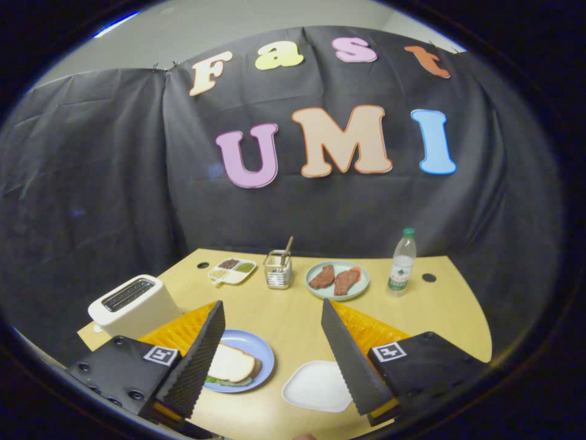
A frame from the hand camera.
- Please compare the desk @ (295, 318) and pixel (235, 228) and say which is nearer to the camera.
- the desk @ (295, 318)
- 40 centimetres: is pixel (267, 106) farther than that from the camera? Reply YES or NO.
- YES
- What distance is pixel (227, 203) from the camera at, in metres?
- 0.871 metres
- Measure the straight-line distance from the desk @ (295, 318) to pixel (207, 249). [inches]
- 27.0 inches
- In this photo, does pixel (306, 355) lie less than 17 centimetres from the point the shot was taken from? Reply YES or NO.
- NO
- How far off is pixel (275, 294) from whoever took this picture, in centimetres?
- 55.5 centimetres
